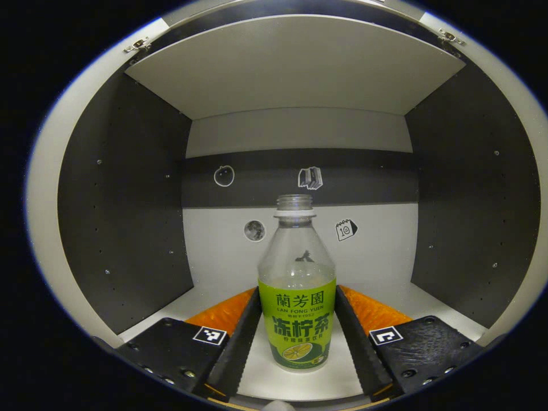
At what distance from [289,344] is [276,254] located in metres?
0.088

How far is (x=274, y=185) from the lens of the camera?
32.3 cm

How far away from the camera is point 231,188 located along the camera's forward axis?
1.093ft

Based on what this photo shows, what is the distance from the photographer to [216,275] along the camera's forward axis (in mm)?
339

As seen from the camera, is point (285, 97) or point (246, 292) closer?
point (246, 292)

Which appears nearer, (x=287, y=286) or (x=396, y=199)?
(x=287, y=286)

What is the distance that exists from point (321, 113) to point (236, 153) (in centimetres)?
19.0

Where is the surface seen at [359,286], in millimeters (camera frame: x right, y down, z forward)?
(165, 186, 301)

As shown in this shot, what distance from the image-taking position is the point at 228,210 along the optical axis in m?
0.334

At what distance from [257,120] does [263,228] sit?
0.238 meters

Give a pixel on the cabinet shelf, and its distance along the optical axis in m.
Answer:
(426, 299), 0.205 m

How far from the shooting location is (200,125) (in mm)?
348

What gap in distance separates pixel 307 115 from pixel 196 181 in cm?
26.6

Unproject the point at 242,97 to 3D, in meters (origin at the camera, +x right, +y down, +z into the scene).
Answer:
(-0.068, -0.233, 0.291)

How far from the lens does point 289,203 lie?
12.4 cm

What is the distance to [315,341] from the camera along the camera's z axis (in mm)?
104

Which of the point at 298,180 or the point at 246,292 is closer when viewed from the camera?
the point at 246,292

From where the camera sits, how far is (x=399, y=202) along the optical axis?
11.50 inches

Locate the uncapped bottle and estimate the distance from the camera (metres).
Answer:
(297, 297), 0.104 metres
